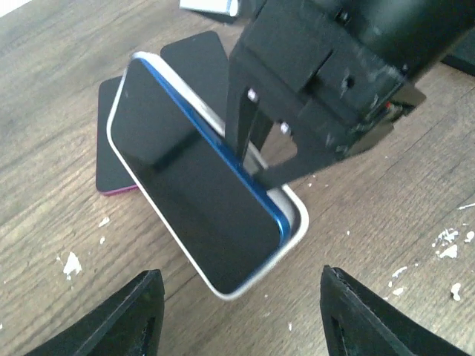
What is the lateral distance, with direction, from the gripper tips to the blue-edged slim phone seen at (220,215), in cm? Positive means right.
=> -1.2
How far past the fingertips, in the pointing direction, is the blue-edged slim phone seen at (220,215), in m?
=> 0.063
